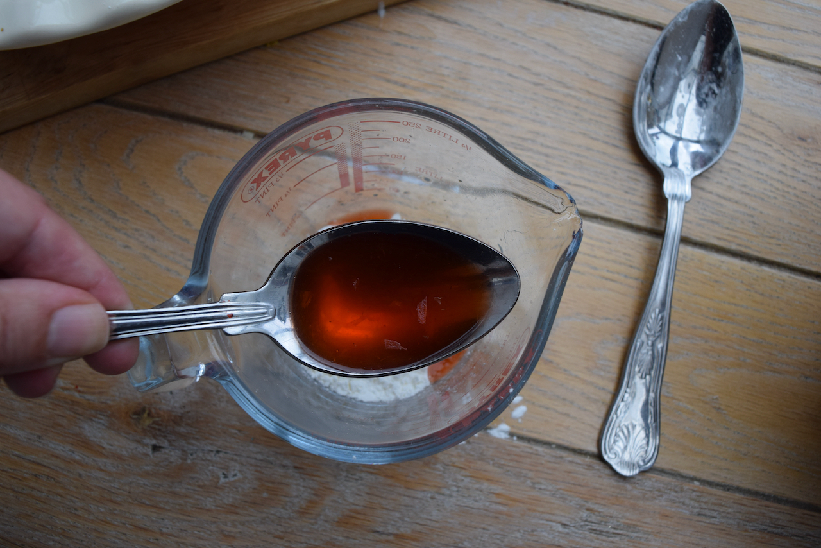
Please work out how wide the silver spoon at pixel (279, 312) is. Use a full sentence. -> From the image, the width of the silver spoon at pixel (279, 312) is estimated at 0.037 m.
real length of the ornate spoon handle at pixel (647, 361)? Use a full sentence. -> Taking its longest dimension, the ornate spoon handle at pixel (647, 361) measures about 0.097 m.
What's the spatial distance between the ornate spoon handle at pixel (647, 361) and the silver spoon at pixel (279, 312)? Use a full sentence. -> distance from the ornate spoon handle at pixel (647, 361) to the silver spoon at pixel (279, 312) is roughly 0.118 m
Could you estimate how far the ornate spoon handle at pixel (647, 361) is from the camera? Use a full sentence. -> The picture puts the ornate spoon handle at pixel (647, 361) at a depth of 0.185 m.
